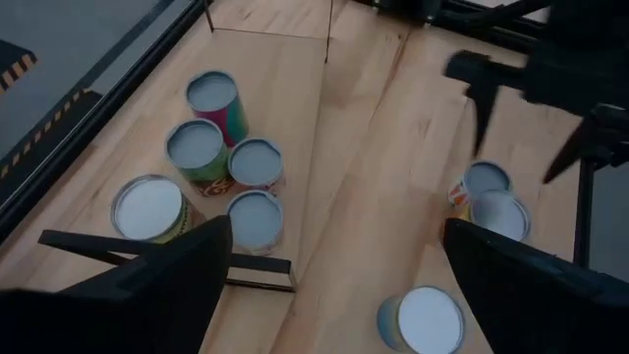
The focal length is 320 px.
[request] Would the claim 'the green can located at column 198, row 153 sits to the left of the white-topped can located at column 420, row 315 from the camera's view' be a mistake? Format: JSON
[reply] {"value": "no"}
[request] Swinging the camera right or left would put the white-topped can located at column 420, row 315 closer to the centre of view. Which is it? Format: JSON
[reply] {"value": "right"}
